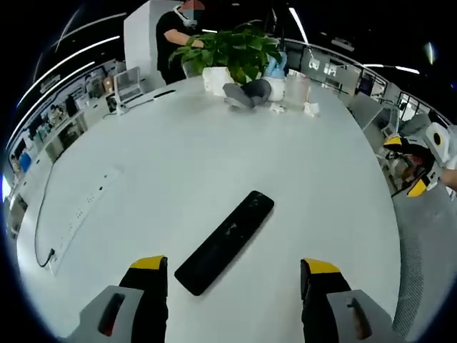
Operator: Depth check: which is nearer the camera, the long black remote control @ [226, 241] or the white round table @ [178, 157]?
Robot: The long black remote control.
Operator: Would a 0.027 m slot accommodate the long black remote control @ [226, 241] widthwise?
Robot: No.
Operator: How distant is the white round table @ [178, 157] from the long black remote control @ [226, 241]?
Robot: 18.8 cm.
